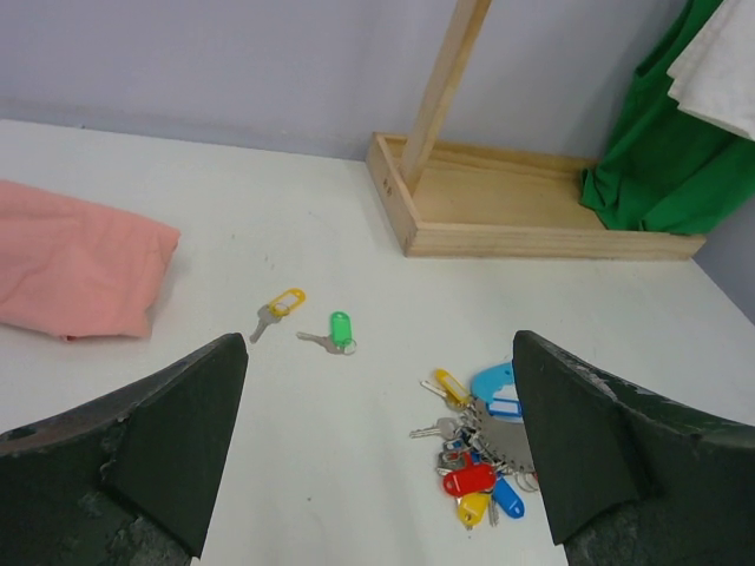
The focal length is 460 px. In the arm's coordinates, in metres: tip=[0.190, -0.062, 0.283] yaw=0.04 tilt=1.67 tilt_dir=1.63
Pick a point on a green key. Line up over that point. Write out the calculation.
Green key: at (339, 318)
Where the gripper would land: below the image
Offset right in the image ≈ 0.031 m
Offset up in the image ≈ 0.243 m
Image right, in the arm's axes = (cos(yaw), sin(yaw)) = (cos(0.04), sin(0.04)) = (0.999, 0.040)
Image up, in the arm's axes = (-sin(yaw), cos(yaw)) = (-0.040, 0.999)
Move = offset right × image right + offset up × image up = 0.031 × (0.999, 0.040) + 0.243 × (-0.040, 0.999) = (0.021, 0.244) m
New position = tip + move = (0.190, -0.062) + (0.021, 0.244) = (0.211, 0.182) m
Distance to move = √(0.021² + 0.244²) = 0.245 m
Lined up before the move (within 0.02 m)? 0.245 ≥ 0.02, so no
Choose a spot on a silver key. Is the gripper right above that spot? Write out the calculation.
Silver key: at (266, 315)
Where the gripper would land: below the image
Offset right in the image ≈ -0.048 m
Offset up in the image ≈ 0.232 m
Image right, in the arm's axes = (cos(yaw), sin(yaw)) = (cos(0.04), sin(0.04)) = (0.999, 0.040)
Image up, in the arm's axes = (-sin(yaw), cos(yaw)) = (-0.040, 0.999)
Move = offset right × image right + offset up × image up = -0.048 × (0.999, 0.040) + 0.232 × (-0.040, 0.999) = (-0.057, 0.230) m
New position = tip + move = (0.190, -0.062) + (-0.057, 0.230) = (0.133, 0.168) m
Distance to move = √((-0.057)² + 0.230²) = 0.237 m
Lined up (within 0.02 m)? 0.237 ≥ 0.02, so no
